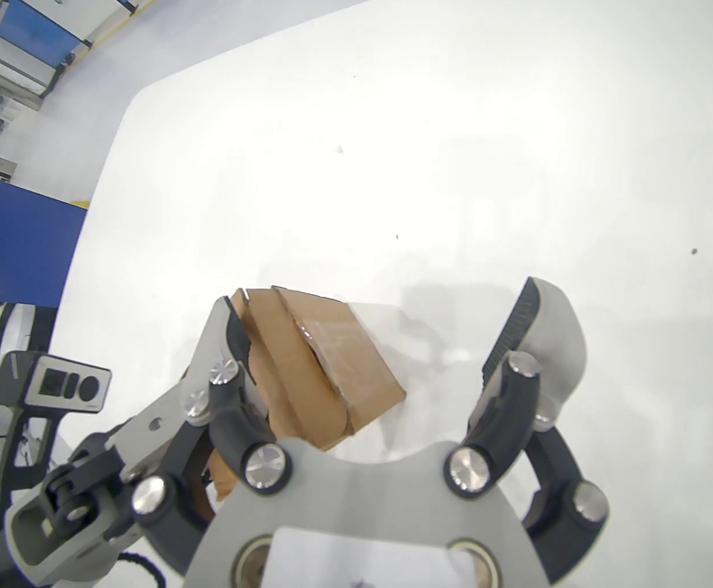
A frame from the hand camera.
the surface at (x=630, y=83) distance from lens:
0.159 m
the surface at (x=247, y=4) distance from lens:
1.729 m
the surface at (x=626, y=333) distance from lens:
0.143 m
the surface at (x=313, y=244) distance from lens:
0.243 m
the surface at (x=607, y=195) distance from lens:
0.157 m
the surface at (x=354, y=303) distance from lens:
0.216 m
